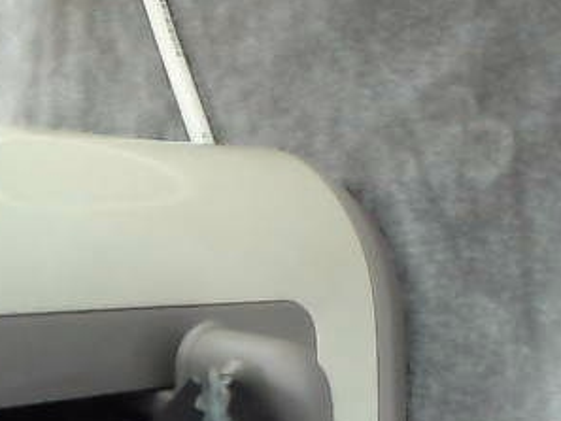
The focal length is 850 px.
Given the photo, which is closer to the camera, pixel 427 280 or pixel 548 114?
pixel 548 114

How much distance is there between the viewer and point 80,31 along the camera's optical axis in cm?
33.8

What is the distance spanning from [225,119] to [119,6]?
0.082 metres

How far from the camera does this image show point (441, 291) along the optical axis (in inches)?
8.04

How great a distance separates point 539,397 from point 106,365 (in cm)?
9.8

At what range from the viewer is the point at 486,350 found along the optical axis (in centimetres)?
19.6

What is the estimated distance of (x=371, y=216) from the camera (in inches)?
8.58

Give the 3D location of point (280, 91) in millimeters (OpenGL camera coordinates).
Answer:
(0, 34, -246)

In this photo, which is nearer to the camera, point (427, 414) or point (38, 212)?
point (38, 212)

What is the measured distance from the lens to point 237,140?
0.261 meters

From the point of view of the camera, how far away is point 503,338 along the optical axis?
192 mm

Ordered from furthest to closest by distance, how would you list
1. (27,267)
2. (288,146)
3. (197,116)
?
1. (197,116)
2. (288,146)
3. (27,267)

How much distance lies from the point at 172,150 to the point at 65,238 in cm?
4.3

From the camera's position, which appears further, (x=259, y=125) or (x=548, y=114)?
(x=259, y=125)

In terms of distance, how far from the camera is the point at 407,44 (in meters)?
0.213

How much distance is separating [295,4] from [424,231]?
0.078 m

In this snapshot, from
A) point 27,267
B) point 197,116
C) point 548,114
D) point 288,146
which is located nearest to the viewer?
point 27,267

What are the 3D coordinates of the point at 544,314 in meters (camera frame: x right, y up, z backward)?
(0.056, -0.022, -0.185)

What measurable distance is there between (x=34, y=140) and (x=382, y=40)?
10.0 cm

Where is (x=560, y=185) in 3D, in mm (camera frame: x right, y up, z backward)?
(59, 5, -184)

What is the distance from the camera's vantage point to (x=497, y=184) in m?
0.194

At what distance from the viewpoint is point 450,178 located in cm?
20.3

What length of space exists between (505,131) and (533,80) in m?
0.012
